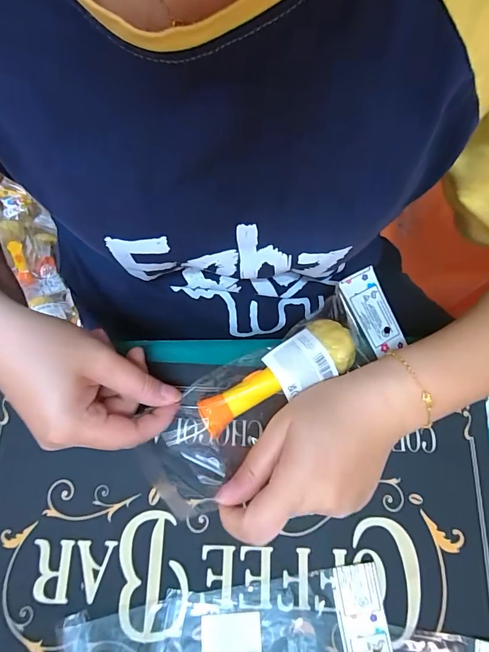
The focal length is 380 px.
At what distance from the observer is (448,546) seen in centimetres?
27.6

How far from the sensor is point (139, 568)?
0.264m

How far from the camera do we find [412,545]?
0.899 ft

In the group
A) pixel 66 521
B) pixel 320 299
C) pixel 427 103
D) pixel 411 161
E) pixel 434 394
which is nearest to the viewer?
pixel 427 103

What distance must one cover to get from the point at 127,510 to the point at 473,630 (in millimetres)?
252

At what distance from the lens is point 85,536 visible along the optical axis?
10.54 inches

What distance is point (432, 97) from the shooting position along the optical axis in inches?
7.36

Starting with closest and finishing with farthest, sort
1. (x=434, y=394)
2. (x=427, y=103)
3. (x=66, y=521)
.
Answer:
(x=427, y=103), (x=434, y=394), (x=66, y=521)

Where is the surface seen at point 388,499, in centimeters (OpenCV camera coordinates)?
(10.6, 12.8, 28.1)

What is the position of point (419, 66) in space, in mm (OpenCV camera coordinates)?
(82, -122, 180)

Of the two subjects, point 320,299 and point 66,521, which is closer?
point 66,521

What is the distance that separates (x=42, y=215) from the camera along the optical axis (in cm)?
76.3

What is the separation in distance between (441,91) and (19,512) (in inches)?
14.20

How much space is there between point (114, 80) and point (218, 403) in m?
0.193

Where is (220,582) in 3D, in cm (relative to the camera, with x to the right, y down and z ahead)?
(-1.6, 17.7, 26.4)

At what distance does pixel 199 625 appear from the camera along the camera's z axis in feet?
0.839

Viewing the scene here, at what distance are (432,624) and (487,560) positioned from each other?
6.0 centimetres

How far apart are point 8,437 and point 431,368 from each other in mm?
301

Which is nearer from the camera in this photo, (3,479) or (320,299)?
(3,479)

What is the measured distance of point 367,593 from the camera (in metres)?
0.263

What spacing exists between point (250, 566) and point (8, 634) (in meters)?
0.163

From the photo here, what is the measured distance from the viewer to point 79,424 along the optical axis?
0.728 ft

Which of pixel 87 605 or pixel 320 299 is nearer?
pixel 87 605
